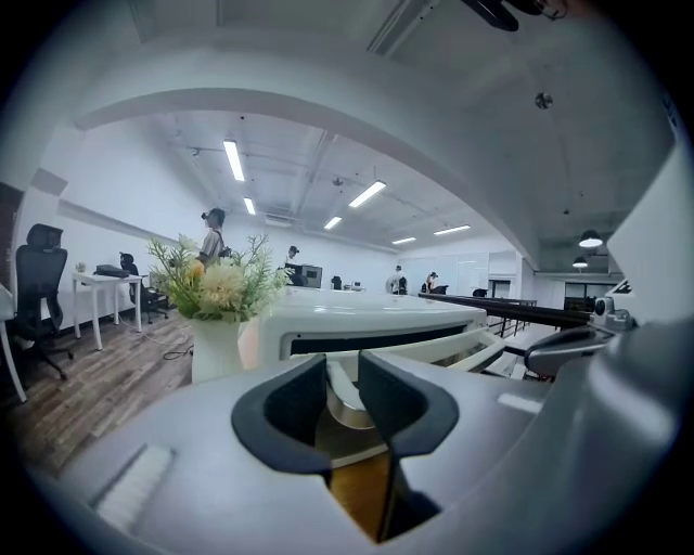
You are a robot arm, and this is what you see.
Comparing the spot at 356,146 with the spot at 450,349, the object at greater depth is the spot at 356,146.
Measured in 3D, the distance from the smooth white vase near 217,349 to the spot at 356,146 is 3.34 meters.
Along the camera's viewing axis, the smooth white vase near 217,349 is 0.17 meters out.
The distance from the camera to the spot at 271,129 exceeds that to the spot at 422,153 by 0.97 meters.
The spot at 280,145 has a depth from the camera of 2.47 meters.
